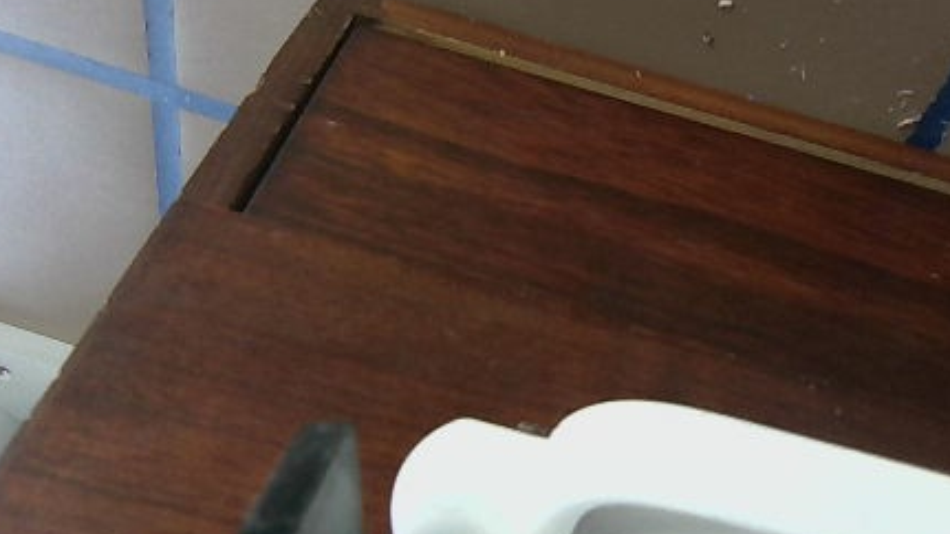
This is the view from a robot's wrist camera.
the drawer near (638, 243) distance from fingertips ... 10.3 cm.
